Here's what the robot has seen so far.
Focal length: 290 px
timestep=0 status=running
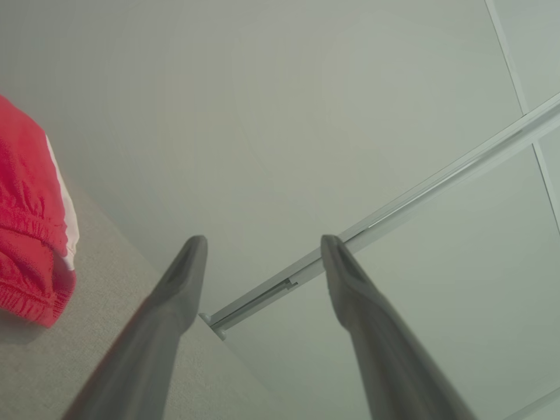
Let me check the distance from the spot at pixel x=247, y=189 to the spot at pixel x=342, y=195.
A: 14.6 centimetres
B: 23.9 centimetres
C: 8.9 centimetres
B

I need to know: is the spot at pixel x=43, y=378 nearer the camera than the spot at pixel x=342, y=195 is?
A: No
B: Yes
B

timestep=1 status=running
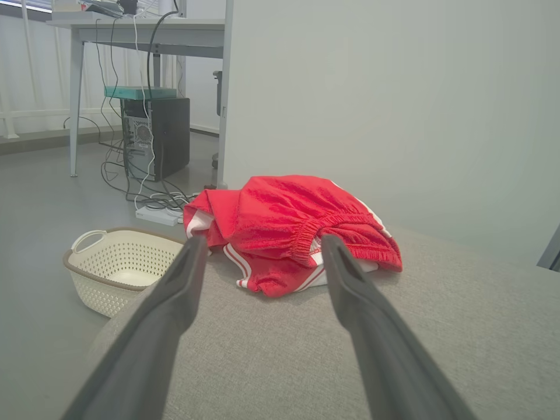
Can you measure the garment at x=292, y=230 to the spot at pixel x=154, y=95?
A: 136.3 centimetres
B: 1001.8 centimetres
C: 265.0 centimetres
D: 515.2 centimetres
A

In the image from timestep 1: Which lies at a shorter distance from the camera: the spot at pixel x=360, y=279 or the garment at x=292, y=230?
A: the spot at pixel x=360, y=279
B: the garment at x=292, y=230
A

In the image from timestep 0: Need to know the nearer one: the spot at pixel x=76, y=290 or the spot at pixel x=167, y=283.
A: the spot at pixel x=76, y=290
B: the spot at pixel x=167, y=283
B

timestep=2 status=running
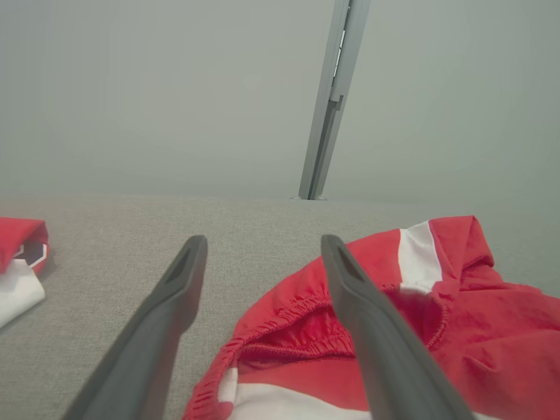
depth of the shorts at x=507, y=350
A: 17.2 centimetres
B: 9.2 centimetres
A

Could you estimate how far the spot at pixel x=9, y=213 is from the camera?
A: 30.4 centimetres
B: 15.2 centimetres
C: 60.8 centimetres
A

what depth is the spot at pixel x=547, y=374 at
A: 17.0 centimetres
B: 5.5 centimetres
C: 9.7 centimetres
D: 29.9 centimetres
A

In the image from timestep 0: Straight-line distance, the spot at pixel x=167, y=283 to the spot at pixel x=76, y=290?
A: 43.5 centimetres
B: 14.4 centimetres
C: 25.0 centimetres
C

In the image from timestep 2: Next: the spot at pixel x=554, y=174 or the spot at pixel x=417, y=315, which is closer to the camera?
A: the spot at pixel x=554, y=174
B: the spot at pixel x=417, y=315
B

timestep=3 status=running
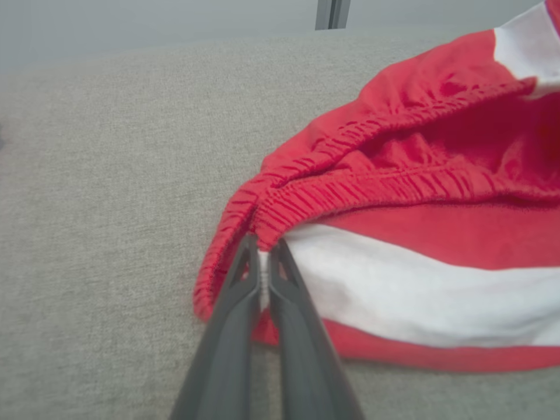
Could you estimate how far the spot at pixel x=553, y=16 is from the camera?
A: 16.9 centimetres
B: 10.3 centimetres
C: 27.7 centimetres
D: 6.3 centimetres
A

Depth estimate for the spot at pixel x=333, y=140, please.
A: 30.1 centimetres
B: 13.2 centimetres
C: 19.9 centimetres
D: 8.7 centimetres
B

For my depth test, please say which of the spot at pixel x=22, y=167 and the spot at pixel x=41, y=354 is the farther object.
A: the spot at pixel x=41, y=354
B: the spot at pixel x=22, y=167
B

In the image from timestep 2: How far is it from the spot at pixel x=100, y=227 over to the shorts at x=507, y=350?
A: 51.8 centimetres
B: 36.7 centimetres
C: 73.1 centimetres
B

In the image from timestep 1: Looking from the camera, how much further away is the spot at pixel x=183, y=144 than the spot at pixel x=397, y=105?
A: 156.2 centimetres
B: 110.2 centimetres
B

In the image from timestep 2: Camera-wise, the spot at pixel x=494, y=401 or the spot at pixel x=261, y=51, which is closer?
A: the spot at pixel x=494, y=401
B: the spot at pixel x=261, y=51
A

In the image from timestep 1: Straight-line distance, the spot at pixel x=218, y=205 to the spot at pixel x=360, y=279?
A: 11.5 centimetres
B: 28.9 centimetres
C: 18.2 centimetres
B

